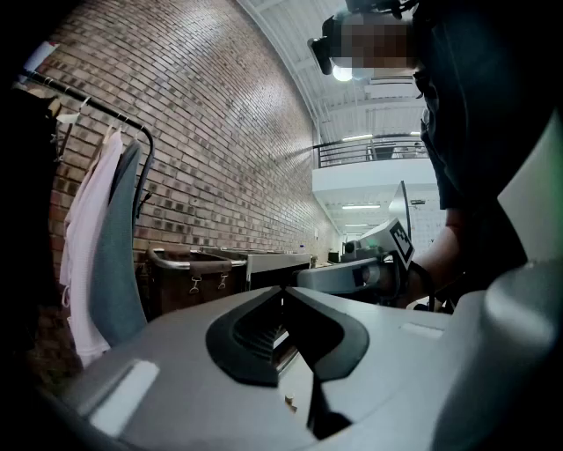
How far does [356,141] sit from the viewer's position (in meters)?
3.04

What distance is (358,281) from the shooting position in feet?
0.44

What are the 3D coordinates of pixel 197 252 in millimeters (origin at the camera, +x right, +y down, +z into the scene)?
(-503, 172, 708)

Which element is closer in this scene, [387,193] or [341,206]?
[387,193]

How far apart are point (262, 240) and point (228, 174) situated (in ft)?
2.40

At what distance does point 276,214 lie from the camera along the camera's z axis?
1680mm

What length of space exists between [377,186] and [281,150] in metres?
2.28

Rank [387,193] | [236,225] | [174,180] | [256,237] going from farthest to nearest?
[387,193] > [256,237] > [236,225] > [174,180]

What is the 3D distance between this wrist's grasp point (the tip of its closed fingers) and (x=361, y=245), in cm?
15.3

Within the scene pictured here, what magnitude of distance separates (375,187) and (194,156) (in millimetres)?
3270

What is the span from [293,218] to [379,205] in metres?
3.25

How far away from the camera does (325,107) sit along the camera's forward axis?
346.2 cm

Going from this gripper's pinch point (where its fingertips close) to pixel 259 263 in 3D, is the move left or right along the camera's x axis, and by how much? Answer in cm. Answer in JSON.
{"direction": "left", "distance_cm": 10.9}

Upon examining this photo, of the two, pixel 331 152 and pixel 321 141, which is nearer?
pixel 331 152

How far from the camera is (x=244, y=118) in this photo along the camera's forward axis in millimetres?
1139

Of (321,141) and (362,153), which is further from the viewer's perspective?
(321,141)

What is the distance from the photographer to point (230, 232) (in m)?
1.02

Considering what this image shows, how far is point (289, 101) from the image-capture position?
2227 millimetres

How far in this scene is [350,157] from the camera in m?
3.07

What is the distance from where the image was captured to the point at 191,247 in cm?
73.2

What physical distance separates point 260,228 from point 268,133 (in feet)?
4.08

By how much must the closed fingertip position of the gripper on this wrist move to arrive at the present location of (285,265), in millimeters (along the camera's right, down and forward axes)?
(15, 200, 668)

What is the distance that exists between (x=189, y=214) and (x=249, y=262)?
1.735 ft

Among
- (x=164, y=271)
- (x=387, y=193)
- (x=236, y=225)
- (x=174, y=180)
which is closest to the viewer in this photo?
(x=164, y=271)

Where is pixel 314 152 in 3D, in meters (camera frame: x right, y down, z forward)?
(0.958, -2.066, 3.543)

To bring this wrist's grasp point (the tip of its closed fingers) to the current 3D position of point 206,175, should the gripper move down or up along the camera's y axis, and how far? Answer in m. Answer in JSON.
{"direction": "up", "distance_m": 0.390}

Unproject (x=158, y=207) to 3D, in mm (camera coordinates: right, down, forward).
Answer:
(-664, -88, 565)
